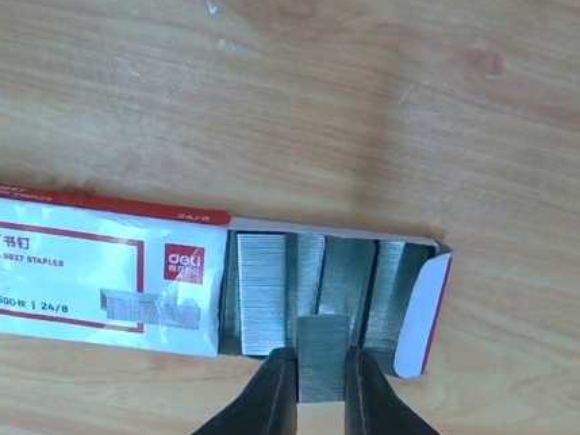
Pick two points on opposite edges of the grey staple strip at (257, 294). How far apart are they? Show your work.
Actual size: about 1.2 cm
Edges: (239, 295), (285, 294)
Size in pixels = sqrt((285 - 239)^2 + (295 - 294)^2) = 46 px
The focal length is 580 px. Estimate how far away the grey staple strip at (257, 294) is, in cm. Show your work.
Depth = focal length * actual size / size in pixels = 580 * 1.2 / 46 = 15.1 cm
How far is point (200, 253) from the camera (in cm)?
14.5
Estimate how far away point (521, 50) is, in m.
0.134
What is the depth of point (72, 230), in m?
0.143
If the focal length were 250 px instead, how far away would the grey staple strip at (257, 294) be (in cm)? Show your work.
Depth = focal length * actual size / size in pixels = 250 * 1.2 / 46 = 6.5 cm
